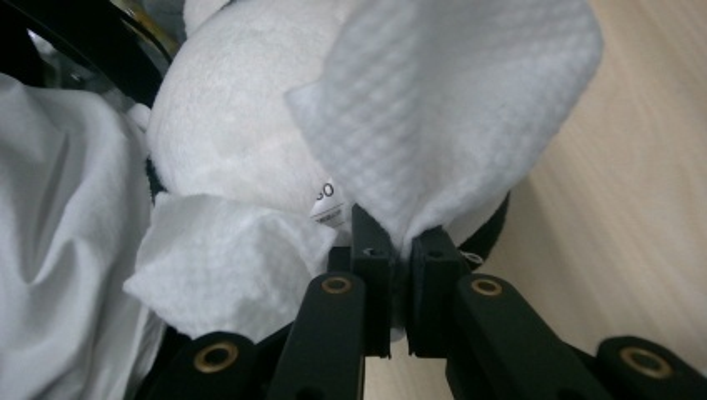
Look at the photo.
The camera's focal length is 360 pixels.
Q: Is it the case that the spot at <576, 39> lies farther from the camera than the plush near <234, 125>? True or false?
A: false
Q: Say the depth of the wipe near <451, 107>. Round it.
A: around 0.08 meters
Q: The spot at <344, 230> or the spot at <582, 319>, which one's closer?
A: the spot at <344, 230>
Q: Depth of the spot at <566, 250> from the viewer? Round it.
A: around 0.19 meters
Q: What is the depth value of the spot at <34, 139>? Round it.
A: around 0.30 meters
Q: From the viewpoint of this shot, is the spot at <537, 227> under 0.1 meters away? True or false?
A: false
